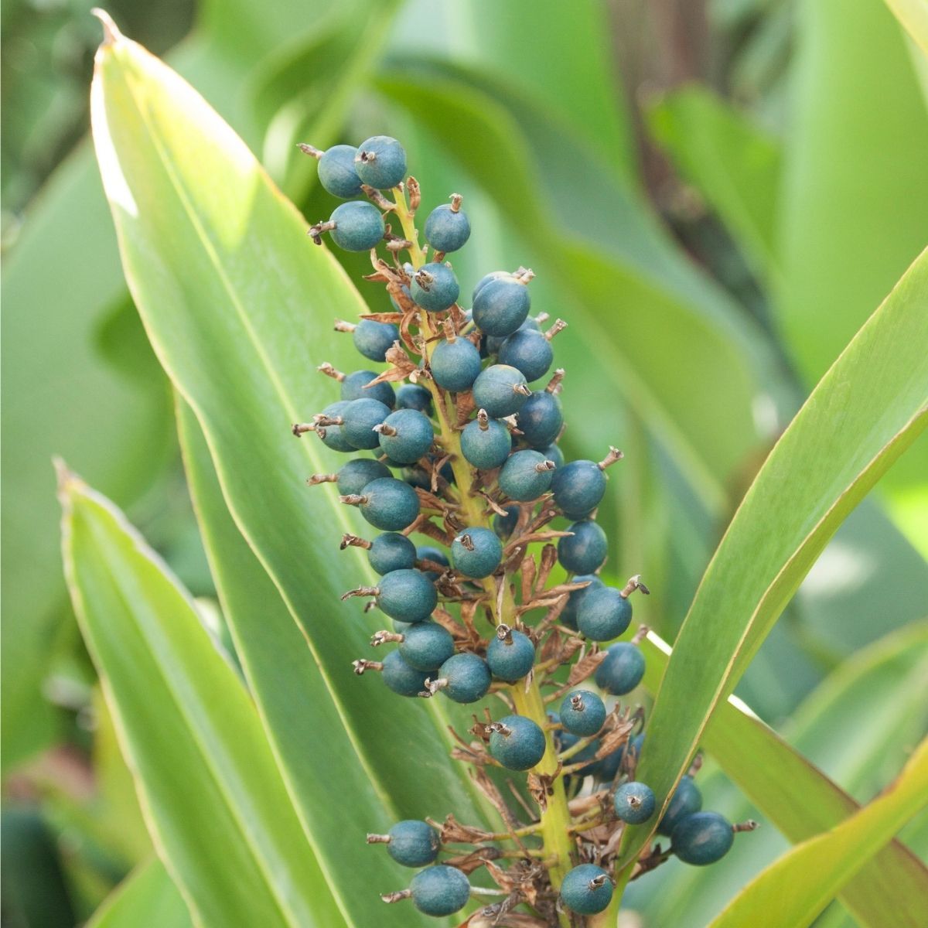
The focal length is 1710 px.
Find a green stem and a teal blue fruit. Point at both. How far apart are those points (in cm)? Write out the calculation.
Green stem: pixel (477, 516), depth: about 33.4 cm
Teal blue fruit: pixel (389, 504), depth: about 32.2 cm
Difference across the image: about 1.7 cm
Depth difference = 33.4 - 32.2 = 1.2 cm
Distance = sqrt(difference across the image^2 + depth difference^2) = sqrt(1.7^2 + 1.2^2) = 2.1 cm
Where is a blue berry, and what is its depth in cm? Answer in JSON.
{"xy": [501, 305], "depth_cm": 32.8}
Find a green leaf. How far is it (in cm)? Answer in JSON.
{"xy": [254, 372], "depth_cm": 38.7}
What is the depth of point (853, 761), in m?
0.50
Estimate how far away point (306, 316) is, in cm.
39.0
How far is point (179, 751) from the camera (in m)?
0.42
